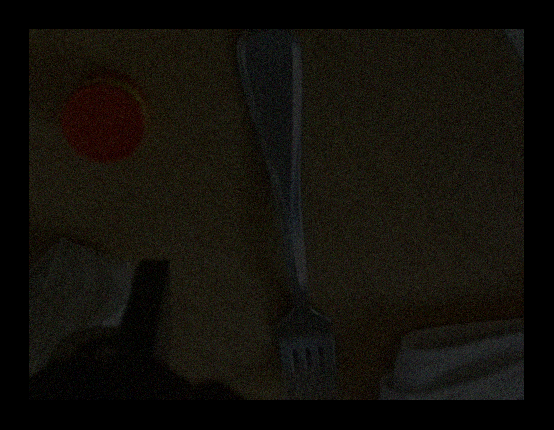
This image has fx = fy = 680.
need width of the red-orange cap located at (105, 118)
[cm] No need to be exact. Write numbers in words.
three centimetres

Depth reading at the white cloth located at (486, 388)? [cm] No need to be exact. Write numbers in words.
thirty-two centimetres

